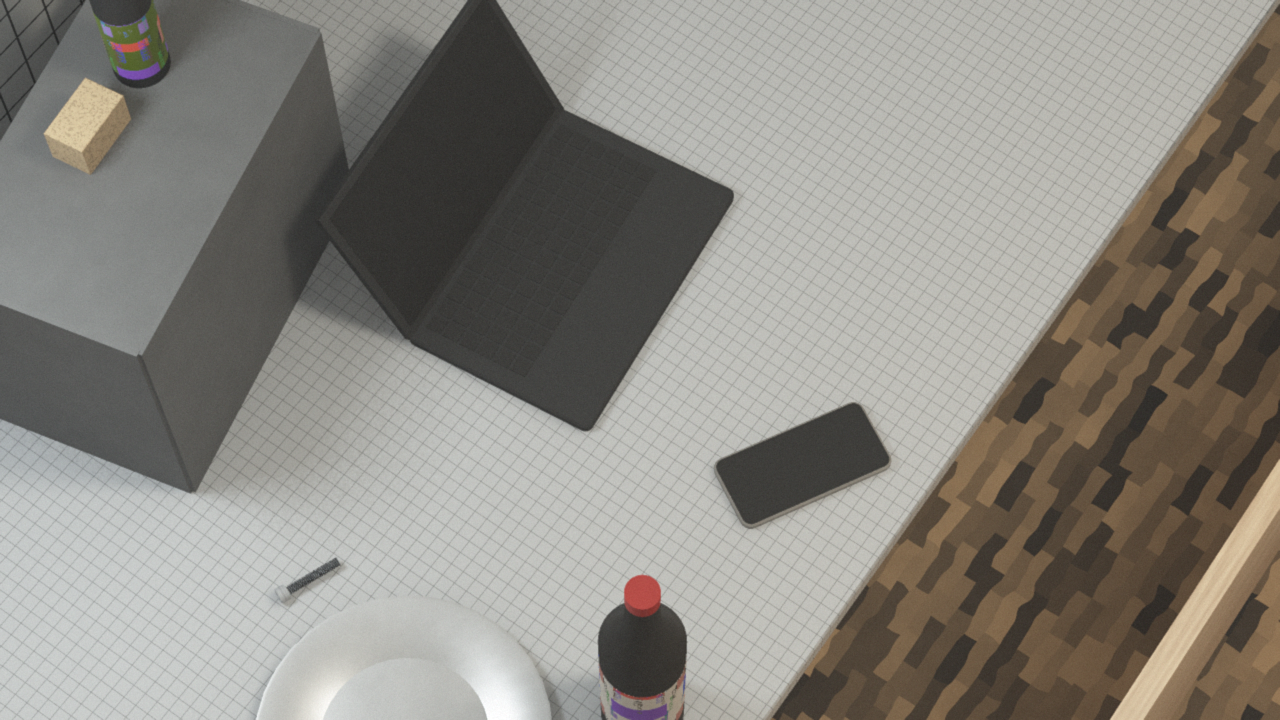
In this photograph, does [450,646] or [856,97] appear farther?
[856,97]

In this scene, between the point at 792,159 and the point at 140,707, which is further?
the point at 792,159

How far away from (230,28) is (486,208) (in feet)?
1.142

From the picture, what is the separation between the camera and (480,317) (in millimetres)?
2520

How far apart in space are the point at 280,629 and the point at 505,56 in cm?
60.2

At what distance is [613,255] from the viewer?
2.551 m

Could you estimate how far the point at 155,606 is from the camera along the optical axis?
2401 millimetres

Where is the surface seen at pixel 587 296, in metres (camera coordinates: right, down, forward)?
(-0.051, -0.062, 2.531)

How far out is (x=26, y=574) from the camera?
7.925 feet

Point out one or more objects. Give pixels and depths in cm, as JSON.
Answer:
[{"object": "laptop", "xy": [517, 225], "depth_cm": 256.5}, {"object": "bolt", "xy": [305, 580], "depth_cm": 240.1}]

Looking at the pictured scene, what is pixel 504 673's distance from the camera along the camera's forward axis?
2360mm

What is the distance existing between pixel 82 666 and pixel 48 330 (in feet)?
1.133

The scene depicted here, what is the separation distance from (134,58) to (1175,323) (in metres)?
1.481

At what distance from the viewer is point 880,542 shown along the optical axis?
242.9 cm

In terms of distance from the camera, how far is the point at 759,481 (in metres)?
2.448

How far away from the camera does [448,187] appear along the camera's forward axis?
2511mm

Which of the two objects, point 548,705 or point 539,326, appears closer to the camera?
point 548,705

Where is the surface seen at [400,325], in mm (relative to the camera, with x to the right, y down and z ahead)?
(-231, -33, 2495)
